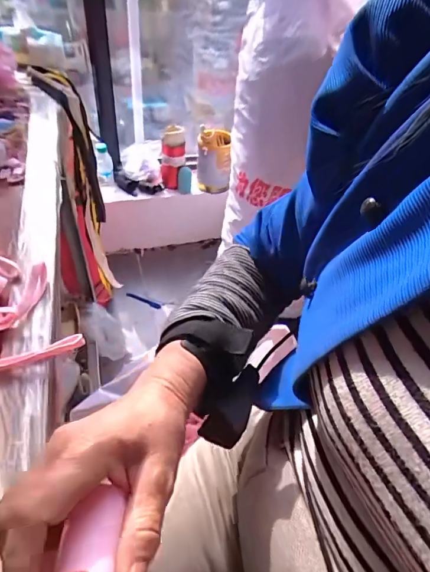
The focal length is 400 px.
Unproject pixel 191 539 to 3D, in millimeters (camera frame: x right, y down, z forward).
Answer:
(-21, 225, 351)

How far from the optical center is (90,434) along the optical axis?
20.4cm

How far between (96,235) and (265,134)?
474 millimetres

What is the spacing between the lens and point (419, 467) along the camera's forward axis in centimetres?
15.8

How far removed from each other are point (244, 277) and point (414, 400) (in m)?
0.188

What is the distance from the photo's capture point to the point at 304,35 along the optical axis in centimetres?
87.1

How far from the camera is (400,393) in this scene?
0.559 feet

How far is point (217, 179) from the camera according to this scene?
1.386m

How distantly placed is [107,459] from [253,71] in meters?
0.957

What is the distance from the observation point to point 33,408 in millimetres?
313

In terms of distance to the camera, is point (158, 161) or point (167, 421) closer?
point (167, 421)

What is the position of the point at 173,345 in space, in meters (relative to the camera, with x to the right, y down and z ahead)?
(-0.030, 0.043, 0.287)

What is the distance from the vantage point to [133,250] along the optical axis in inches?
57.87

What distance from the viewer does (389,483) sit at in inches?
6.67

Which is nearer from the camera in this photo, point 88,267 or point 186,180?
point 88,267

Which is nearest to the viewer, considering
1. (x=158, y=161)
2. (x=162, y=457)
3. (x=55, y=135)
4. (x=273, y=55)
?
(x=162, y=457)

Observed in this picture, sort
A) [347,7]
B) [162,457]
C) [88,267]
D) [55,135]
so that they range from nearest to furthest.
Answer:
1. [162,457]
2. [55,135]
3. [347,7]
4. [88,267]

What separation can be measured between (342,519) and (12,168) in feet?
1.937

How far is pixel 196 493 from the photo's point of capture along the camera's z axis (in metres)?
0.369

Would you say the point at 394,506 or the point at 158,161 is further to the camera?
the point at 158,161

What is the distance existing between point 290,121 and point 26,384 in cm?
83.9

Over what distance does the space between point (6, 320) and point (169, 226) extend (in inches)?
47.88

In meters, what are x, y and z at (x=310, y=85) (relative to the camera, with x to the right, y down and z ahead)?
(0.217, -0.457, 0.902)
